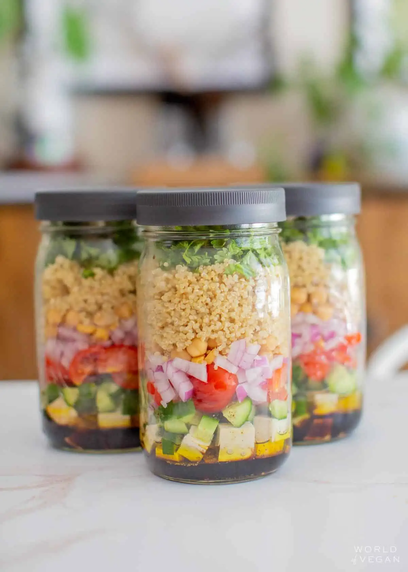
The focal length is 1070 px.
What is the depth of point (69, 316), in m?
0.718
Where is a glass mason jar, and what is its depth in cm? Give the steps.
Pixel: (213, 335)
Endpoints: (211, 191), (218, 481)
Size in pixels = √((218 - 211)² + (481 - 191)²) = 290 px
Real size ≈ 17.9 cm
Distance from the camera = focal length × real size / size in pixels = 1070 × 17.9 / 290 = 66.0 cm
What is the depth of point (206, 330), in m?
0.650
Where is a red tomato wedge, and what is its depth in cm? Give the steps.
Pixel: (107, 365)
Endpoints: (71, 363), (137, 366)
Size in pixels = √((137 - 71)² + (366 - 363)²) = 66 px
Real size ≈ 4.5 cm
Distance from the camera = focal length × real size / size in pixels = 1070 × 4.5 / 66 = 73.0 cm
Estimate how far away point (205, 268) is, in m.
0.649
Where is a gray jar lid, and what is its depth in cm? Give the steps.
Pixel: (211, 206)
Endpoints: (137, 208), (284, 205)
Size in pixels = √((284 - 137)² + (208 - 205)²) = 147 px
Real size ≈ 8.9 cm
Distance from the camera = focal length × real size / size in pixels = 1070 × 8.9 / 147 = 64.8 cm
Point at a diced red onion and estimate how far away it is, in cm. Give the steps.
Pixel: (191, 368)
Endpoints: (172, 360), (206, 375)
Size in pixels = √((206 - 172)² + (375 - 360)²) = 37 px
Real size ≈ 2.3 cm
Distance from the camera = focal length × real size / size in pixels = 1070 × 2.3 / 37 = 66.5 cm
